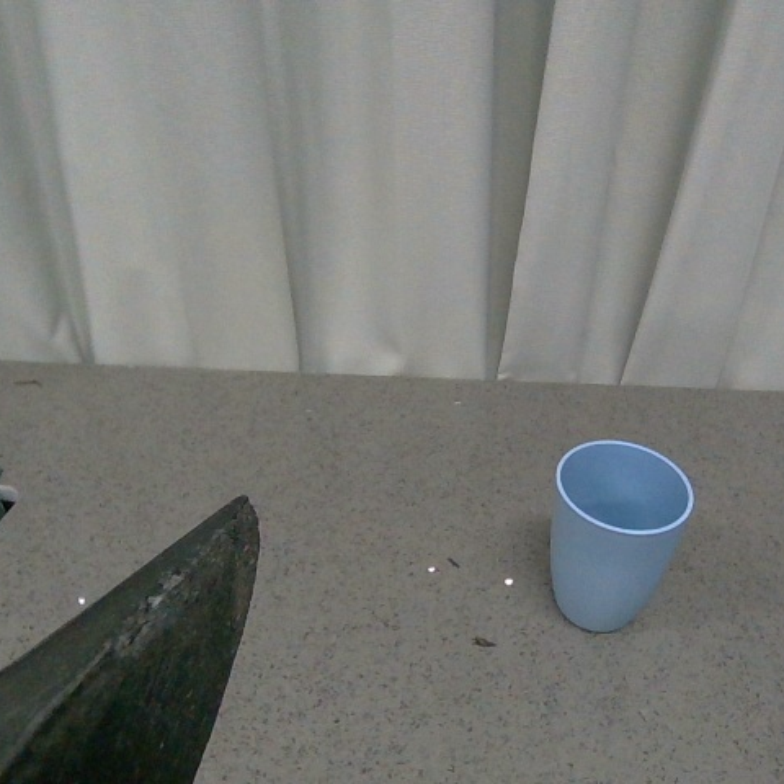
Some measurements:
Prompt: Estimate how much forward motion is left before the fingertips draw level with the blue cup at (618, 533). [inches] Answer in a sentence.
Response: Along the tool axis, the blue cup at (618, 533) sits beyond the tool tip by 7.3 in.

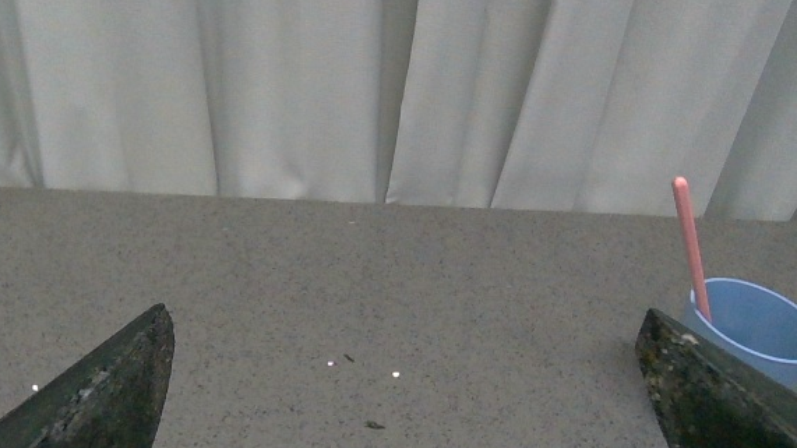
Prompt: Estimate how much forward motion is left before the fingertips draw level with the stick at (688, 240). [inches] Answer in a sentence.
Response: Along the tool axis, the stick at (688, 240) sits beyond the tool tip by 9.1 in.

